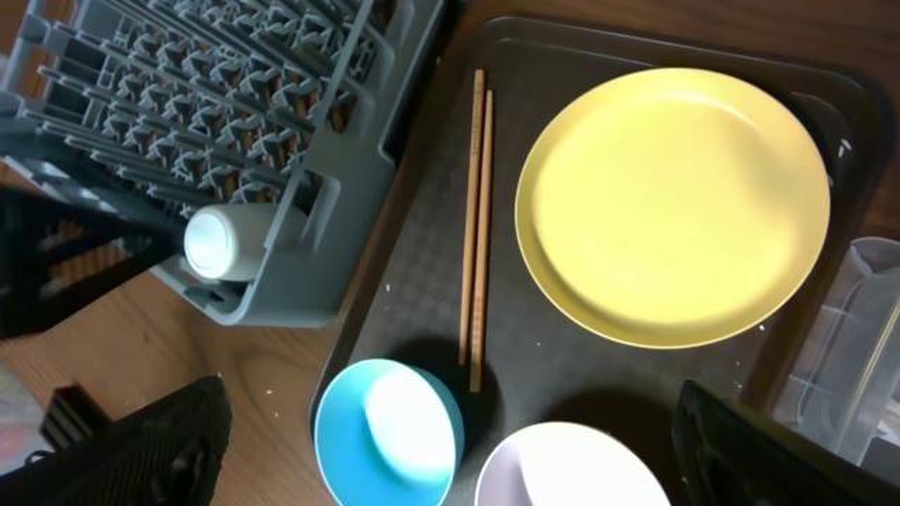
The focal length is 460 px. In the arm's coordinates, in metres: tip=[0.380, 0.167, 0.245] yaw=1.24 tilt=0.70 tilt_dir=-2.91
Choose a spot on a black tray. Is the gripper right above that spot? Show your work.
Black tray: at (564, 374)
Going straight down, the gripper lands at: (593, 348)
Error right in the image: about -0.021 m
Error up in the image: about -0.019 m
Image right, in the arm's axes = (cos(yaw), sin(yaw)) = (cos(1.24), sin(1.24)) = (0.325, 0.946)
Image up, in the arm's axes = (-sin(yaw), cos(yaw)) = (-0.946, 0.325)
Move = error right * image right + error up * image up = -0.021 * (0.325, 0.946) + (-0.019) * (-0.946, 0.325) = (0.011, -0.026) m
New position = tip + move = (0.380, 0.167) + (0.011, -0.026) = (0.391, 0.141) m
Length of the move = sqrt(0.011^2 + (-0.026)^2) = 0.028 m
Lined up (within 0.02 m)? 0.028 >= 0.02, so no
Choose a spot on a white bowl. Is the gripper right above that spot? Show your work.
White bowl: at (560, 464)
Going straight down, the gripper lands at: (593, 348)
Error right in the image: about -0.023 m
Error up in the image: about -0.078 m
Image right, in the arm's axes = (cos(yaw), sin(yaw)) = (cos(1.24), sin(1.24)) = (0.325, 0.946)
Image up, in the arm's axes = (-sin(yaw), cos(yaw)) = (-0.946, 0.325)
Move = error right * image right + error up * image up = -0.023 * (0.325, 0.946) + (-0.078) * (-0.946, 0.325) = (0.066, -0.047) m
New position = tip + move = (0.380, 0.167) + (0.066, -0.047) = (0.446, 0.120) m
Length of the move = sqrt(0.066^2 + (-0.047)^2) = 0.081 m
Lined up (within 0.02 m)? 0.081 >= 0.02, so no
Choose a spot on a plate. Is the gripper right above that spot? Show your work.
Plate: at (672, 203)
Going straight down, the gripper lands at: (593, 348)
Error right in the image: about 0.056 m
Error up in the image: about 0.099 m
Image right, in the arm's axes = (cos(yaw), sin(yaw)) = (cos(1.24), sin(1.24)) = (0.325, 0.946)
Image up, in the arm's axes = (-sin(yaw), cos(yaw)) = (-0.946, 0.325)
Move = error right * image right + error up * image up = 0.056 * (0.325, 0.946) + 0.099 * (-0.946, 0.325) = (-0.075, 0.085) m
New position = tip + move = (0.380, 0.167) + (-0.075, 0.085) = (0.305, 0.252) m
Length of the move = sqrt((-0.075)^2 + 0.085^2) = 0.113 m
Lined up (within 0.02 m)? 0.113 >= 0.02, so no
